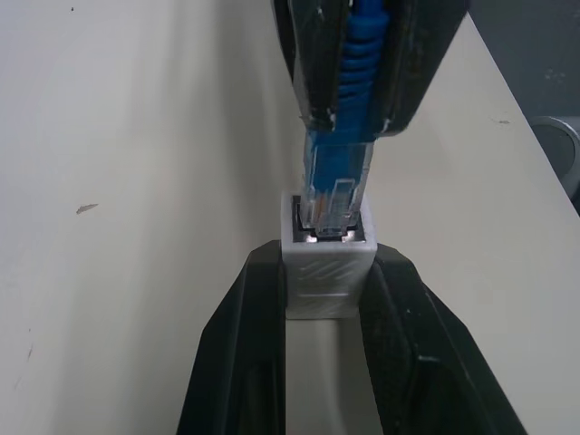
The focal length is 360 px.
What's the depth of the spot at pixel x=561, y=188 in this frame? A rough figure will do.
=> 13 centimeters
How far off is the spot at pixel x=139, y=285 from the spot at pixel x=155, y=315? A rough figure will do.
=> 1 centimeter
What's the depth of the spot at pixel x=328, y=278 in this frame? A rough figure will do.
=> 8 centimeters
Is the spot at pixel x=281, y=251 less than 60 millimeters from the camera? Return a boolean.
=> false
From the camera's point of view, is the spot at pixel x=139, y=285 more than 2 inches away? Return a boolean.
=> true
